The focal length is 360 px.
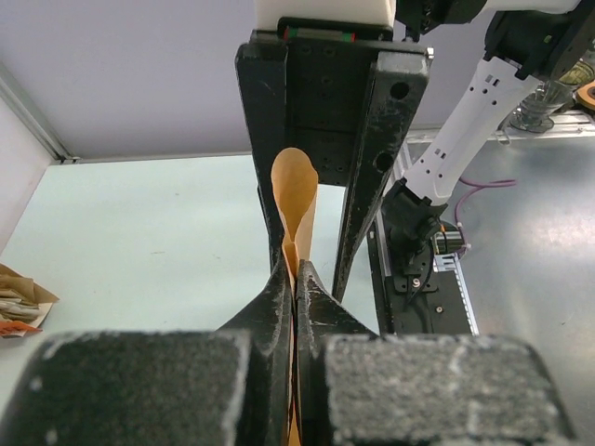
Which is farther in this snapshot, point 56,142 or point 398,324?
point 56,142

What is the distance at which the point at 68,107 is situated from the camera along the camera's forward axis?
2.549 feet

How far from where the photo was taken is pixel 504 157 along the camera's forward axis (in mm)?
759

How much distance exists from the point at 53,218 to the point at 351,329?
836 mm

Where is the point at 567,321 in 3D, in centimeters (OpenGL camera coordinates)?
(41.4, -15.0, -55.8)

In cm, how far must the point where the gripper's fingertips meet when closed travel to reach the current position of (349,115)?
7.9

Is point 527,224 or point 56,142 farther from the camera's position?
point 56,142

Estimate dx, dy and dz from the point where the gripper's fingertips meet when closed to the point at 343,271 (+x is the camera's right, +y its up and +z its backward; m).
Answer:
(0.024, -0.006, -0.038)

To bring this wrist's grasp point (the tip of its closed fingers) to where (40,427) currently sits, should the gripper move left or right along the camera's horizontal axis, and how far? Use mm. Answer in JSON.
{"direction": "left", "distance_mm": 20}

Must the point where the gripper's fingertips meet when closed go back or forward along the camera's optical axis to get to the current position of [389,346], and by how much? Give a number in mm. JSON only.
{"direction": "back", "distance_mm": 115}

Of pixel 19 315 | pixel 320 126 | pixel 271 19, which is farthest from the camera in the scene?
pixel 19 315

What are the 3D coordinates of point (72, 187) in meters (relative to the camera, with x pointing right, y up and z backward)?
(-0.496, 0.084, -0.784)

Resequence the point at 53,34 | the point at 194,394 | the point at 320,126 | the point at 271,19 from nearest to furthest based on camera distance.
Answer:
the point at 194,394 < the point at 271,19 < the point at 320,126 < the point at 53,34

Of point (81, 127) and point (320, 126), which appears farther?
point (81, 127)

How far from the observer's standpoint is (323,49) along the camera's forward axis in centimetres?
14.7

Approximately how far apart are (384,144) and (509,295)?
1.782 feet

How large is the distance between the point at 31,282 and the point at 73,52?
0.433 m

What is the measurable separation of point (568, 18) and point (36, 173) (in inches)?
38.23

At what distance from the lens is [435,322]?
56.3cm

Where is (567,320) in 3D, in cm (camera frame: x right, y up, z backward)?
(41.5, -14.7, -55.9)

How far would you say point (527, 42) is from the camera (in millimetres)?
389

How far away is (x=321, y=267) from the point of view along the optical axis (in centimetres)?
63.9

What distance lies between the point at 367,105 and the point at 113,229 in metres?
0.688

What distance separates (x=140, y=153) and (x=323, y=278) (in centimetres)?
57.2

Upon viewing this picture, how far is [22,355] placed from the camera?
0.577m

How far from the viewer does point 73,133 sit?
833 millimetres

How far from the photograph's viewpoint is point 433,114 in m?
0.810
